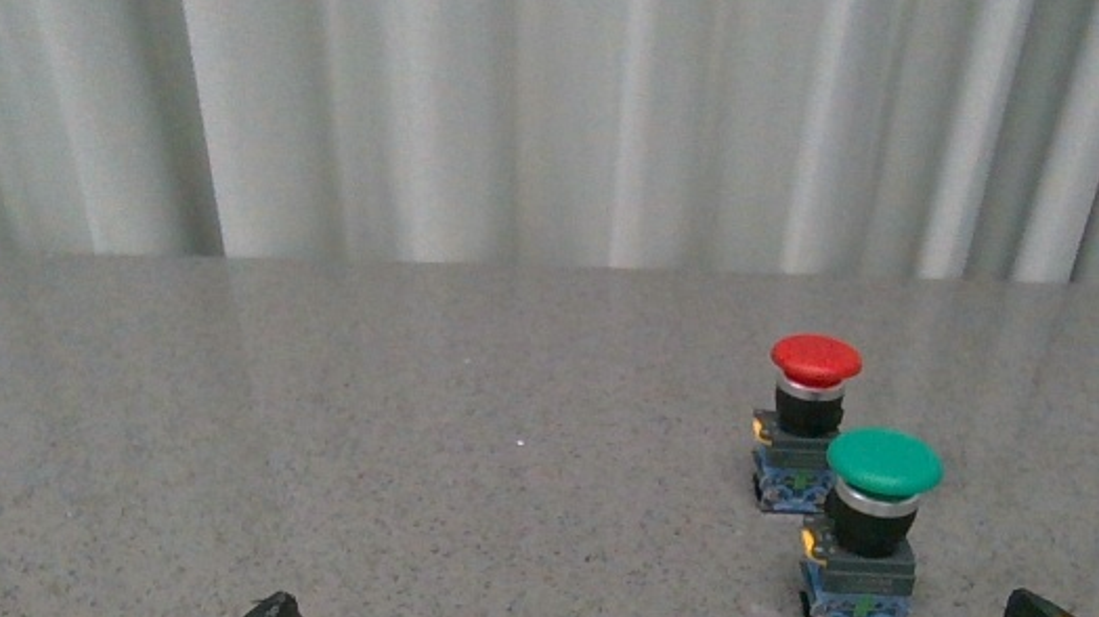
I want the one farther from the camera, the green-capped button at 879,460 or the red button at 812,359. The red button
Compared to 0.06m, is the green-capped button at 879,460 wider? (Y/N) N
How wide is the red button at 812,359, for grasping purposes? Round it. Approximately 4cm
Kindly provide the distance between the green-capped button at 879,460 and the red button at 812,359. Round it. Approximately 9cm
